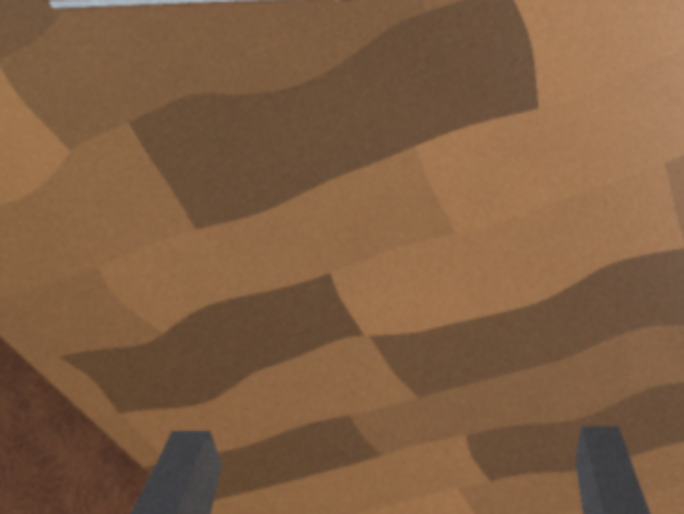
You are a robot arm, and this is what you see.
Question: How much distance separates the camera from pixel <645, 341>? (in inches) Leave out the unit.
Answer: 10.8

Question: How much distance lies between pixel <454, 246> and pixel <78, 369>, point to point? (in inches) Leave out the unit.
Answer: 6.7

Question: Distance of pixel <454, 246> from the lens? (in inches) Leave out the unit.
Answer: 10.0

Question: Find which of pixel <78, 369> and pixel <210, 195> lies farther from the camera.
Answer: pixel <78, 369>

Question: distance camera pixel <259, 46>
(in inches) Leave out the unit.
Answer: 8.5

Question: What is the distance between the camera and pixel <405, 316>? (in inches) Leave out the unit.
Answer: 11.0

